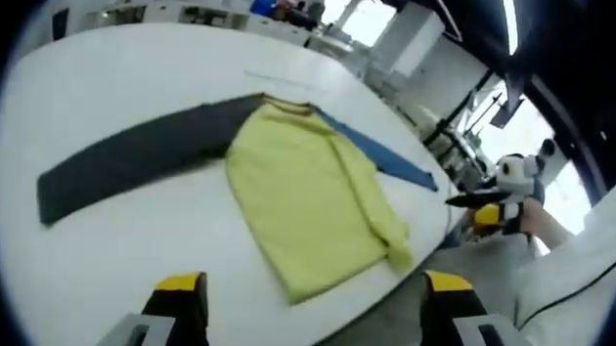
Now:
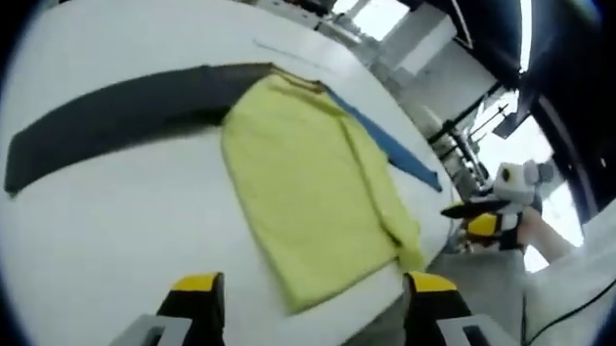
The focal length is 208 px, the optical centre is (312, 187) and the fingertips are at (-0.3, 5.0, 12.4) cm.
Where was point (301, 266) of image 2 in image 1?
[298, 266]
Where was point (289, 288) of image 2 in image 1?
[288, 284]
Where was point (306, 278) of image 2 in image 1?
[303, 275]
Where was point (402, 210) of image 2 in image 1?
[391, 214]
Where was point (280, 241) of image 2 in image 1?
[281, 249]
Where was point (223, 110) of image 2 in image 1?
[224, 145]
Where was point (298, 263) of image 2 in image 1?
[295, 264]
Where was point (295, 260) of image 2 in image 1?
[292, 262]
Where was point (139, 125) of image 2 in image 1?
[157, 164]
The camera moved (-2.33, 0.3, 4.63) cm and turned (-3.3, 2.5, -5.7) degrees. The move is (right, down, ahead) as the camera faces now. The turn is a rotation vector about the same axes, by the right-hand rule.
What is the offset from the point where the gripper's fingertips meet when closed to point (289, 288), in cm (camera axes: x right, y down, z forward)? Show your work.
Same point in image 1: (288, 284)
Lens distortion: small
Corrected for the turn = (288, 284) rotated by (3.3, -2.5, 5.7) degrees = (271, 267)
Parallax in y = 267 − 288 = -21 px
Pixels from centre = 267 − 187 = 80 px
Depth = (focal length × move down − pixels from centre × move ahead) / parallax = (208 × 0.3 − 80 × 4.63) / (-21) = (62.4 − 370.4) / (-21) = -308 / (-21) = 14.7 cm
Right of the camera ≈ -1.8 cm
Down from the camera ≈ 7.9 cm
Offset = (right, down, depth) − fingertips = (-1.8, 7.9, 14.7) − (-0.3, 5.0, 12.4) = (-1.5, 2.9, 2.3) cm
Between the fingers? no
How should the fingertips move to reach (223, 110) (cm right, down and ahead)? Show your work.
Same point in image 1: (224, 145)
Lens distortion: too large to triangulate
Depth ≈ 21.0 cm
Right of the camera ≈ -10.2 cm
Down from the camera ≈ -8.8 cm
Offset = (right, down, depth) − fingertips = (-10.2, -8.8, 21.0) − (-0.3, 5.0, 12.4) = (-9.9, -13.8, 8.6) cm
Between the fingers? no
